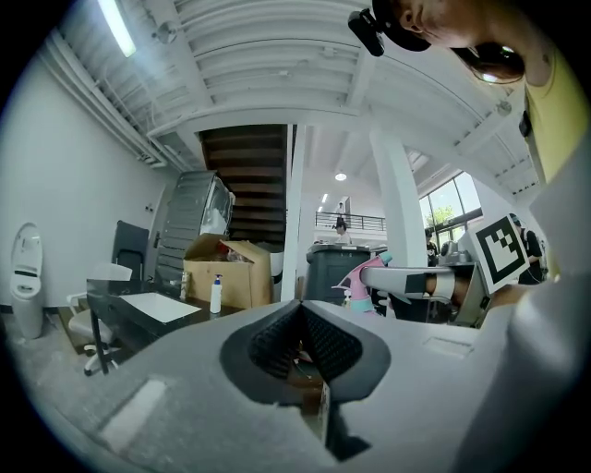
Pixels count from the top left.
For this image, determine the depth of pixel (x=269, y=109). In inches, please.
Roughly 45.4 in.
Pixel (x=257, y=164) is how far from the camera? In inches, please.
It's about 74.9 in away.
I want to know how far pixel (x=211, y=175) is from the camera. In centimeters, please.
Maybe 121.0 cm.
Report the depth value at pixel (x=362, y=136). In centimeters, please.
I'd say 376.8 cm.
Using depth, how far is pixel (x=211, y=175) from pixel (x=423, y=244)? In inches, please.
roughly 77.1 in
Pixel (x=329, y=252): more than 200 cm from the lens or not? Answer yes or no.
No.
